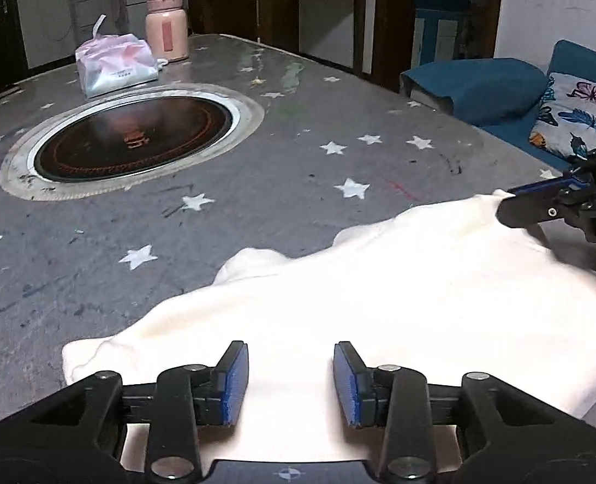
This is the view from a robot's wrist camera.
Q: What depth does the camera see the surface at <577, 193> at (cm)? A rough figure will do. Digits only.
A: 18
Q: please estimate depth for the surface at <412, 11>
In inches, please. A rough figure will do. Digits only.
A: 90
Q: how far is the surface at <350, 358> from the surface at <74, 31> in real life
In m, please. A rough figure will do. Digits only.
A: 4.87
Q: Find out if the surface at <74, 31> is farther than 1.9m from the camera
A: yes
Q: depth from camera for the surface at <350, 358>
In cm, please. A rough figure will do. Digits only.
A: 12
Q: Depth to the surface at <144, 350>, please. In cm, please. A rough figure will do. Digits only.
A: 16
